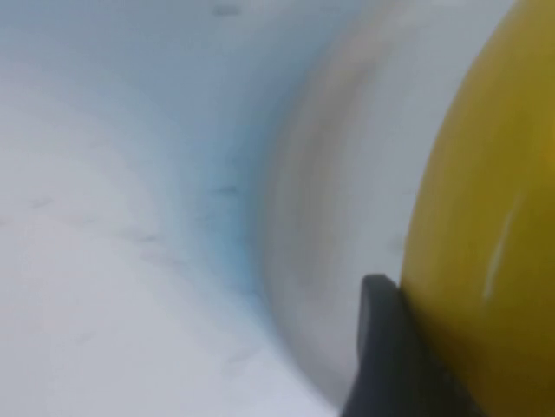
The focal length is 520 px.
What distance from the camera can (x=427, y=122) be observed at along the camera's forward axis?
20.8cm

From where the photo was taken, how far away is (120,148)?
0.655 ft

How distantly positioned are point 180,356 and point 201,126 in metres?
0.09

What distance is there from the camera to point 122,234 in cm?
20.4

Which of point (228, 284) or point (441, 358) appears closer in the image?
point (441, 358)

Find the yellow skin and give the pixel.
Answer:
(486, 235)

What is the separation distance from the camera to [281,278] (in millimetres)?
212

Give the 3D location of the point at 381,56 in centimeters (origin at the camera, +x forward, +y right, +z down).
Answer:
(20.2, 4.3, -6.1)

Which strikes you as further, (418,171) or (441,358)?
(418,171)

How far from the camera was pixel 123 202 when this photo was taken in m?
0.20

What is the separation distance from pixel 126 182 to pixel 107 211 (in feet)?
0.04

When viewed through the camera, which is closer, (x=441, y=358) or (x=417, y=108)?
(x=441, y=358)

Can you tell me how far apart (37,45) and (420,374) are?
172 mm

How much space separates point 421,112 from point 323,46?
0.05 metres

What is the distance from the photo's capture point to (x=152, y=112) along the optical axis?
199 mm

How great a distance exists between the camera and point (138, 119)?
199mm

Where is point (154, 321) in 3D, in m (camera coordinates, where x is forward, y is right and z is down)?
(0.210, -0.046, 0.043)

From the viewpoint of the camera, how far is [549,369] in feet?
0.28
